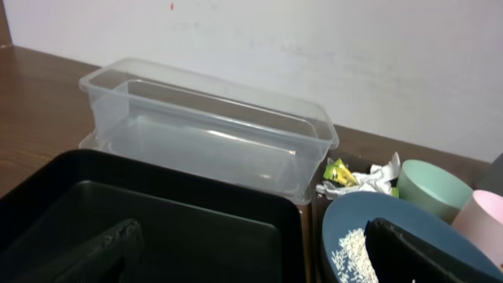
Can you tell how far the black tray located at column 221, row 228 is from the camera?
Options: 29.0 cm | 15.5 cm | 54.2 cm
29.0 cm
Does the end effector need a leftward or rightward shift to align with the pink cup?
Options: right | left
right
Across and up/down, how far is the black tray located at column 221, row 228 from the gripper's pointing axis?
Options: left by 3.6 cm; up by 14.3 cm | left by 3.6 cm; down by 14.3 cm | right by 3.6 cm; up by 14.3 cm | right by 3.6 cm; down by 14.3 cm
left by 3.6 cm; down by 14.3 cm
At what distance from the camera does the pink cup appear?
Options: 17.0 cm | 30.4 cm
30.4 cm
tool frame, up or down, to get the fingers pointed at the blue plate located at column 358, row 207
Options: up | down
down
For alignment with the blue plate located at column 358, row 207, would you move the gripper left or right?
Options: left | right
right
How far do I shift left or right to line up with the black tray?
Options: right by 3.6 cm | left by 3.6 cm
left by 3.6 cm
